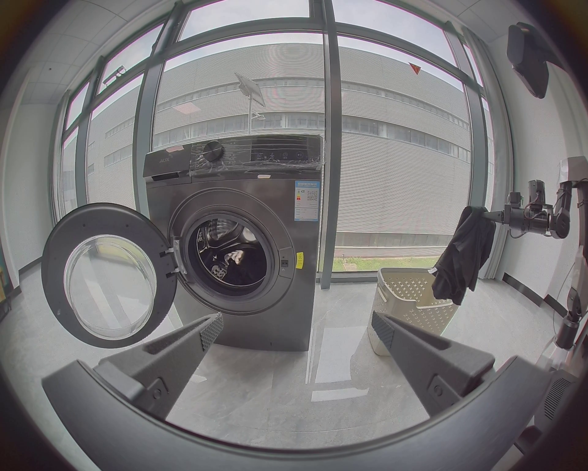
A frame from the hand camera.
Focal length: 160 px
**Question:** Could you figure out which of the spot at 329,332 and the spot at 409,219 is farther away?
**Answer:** The spot at 409,219

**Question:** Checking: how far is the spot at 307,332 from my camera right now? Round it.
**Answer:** 23 inches

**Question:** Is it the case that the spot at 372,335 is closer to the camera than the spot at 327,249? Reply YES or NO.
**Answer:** YES

